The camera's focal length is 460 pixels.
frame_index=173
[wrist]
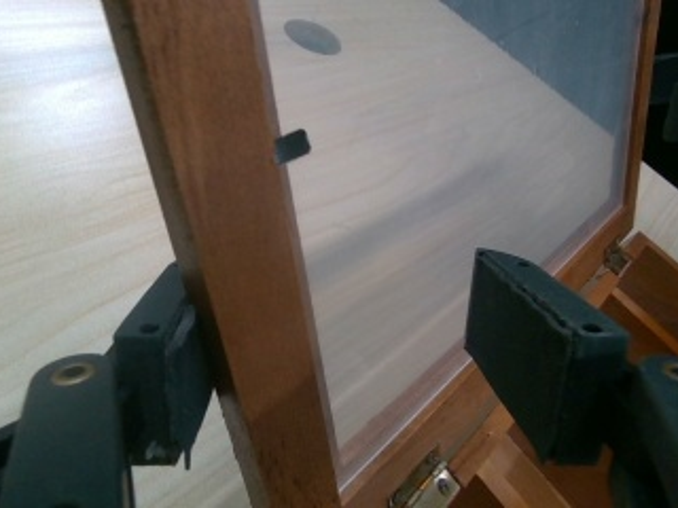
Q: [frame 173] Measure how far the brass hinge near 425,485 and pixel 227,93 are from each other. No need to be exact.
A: Around 107 millimeters.
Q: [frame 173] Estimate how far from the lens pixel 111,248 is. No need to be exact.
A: Around 192 millimeters.
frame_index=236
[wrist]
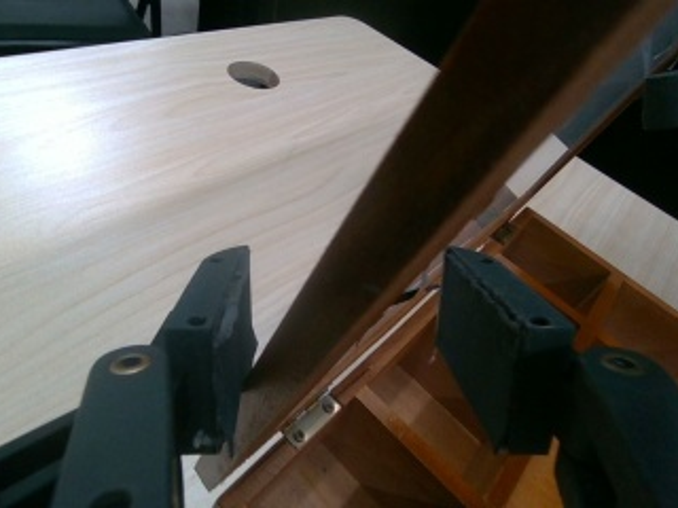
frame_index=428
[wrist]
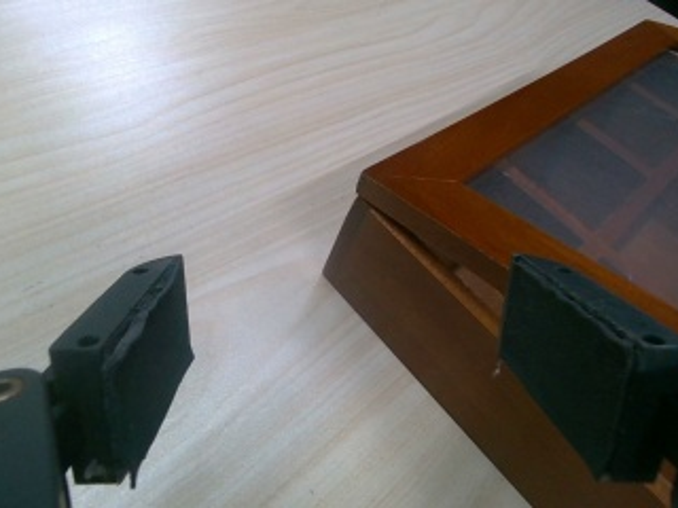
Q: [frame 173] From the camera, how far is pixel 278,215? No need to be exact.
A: Around 71 millimeters.
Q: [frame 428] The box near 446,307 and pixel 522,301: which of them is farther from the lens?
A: The box near 446,307.
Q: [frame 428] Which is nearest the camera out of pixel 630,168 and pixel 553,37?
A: Pixel 630,168.
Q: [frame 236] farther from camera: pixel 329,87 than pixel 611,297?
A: Yes.
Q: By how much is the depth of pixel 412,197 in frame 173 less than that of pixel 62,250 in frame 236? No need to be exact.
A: 125 millimeters.
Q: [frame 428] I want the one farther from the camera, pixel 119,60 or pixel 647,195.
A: Pixel 119,60.
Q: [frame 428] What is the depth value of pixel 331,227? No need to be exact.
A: Around 219 millimeters.
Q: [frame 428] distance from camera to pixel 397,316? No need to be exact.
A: Around 179 millimeters.
